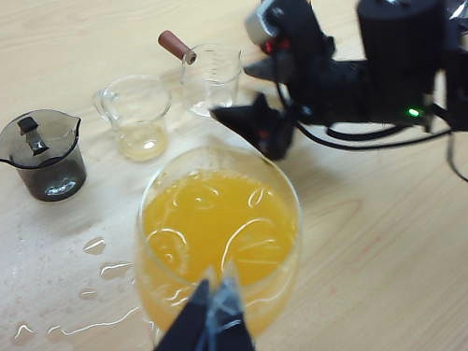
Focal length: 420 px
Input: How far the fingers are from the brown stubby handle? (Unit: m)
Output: 0.395
